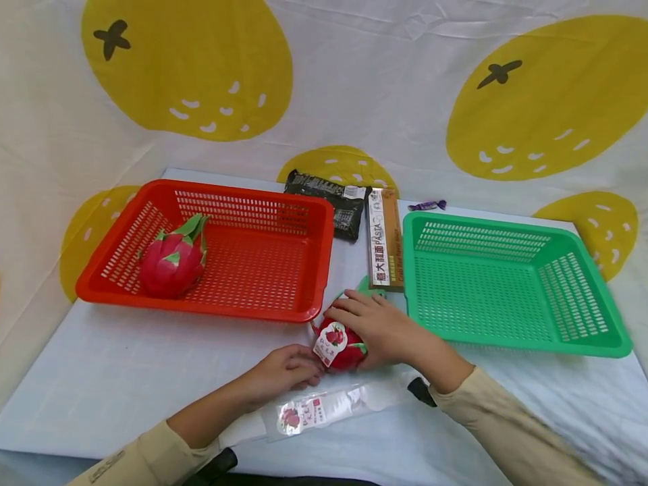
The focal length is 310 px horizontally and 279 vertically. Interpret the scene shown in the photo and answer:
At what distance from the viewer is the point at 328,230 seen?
0.546 meters

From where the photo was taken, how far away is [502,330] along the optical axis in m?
0.561

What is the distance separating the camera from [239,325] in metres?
0.539

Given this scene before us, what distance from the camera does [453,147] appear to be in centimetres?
61.2

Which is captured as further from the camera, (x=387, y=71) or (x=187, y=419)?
(x=387, y=71)

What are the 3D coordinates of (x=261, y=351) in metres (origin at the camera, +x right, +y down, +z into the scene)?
(-0.101, 0.197, 0.519)

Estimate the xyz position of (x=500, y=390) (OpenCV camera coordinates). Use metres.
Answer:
(0.203, 0.189, 0.349)

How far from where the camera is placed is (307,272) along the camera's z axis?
567 mm

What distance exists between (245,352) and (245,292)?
11.9 centimetres

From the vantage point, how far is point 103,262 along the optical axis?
0.487m

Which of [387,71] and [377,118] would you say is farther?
[377,118]

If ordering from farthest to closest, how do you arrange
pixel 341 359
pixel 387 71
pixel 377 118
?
pixel 377 118 > pixel 387 71 > pixel 341 359

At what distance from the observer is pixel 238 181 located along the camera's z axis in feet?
2.490

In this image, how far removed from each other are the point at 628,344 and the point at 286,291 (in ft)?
1.809

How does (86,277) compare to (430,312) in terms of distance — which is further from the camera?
(430,312)

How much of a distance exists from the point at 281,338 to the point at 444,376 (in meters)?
0.276

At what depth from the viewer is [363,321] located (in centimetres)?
42.8

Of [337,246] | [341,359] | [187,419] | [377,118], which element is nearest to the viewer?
[187,419]

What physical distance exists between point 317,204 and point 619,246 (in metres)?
0.653

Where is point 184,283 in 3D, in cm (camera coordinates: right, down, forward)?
(-22.8, 7.4, 52.5)

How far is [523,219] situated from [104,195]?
89.2cm

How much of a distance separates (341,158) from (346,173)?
0.135ft

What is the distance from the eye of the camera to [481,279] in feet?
2.071
